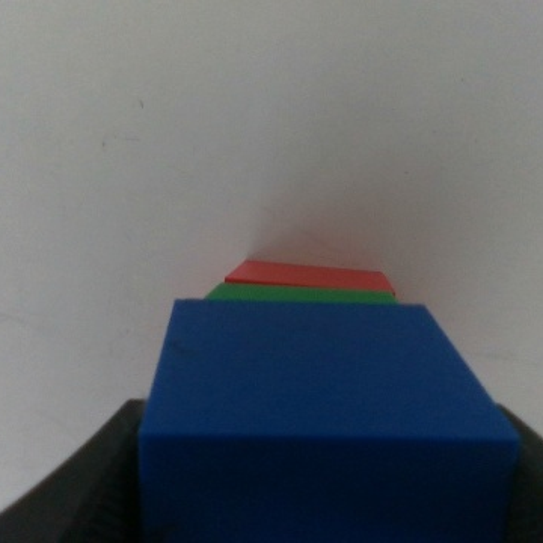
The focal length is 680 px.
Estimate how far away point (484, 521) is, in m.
0.102
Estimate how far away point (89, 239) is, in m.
0.244
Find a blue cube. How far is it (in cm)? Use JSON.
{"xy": [326, 435], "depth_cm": 9.4}
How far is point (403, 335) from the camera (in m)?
0.131
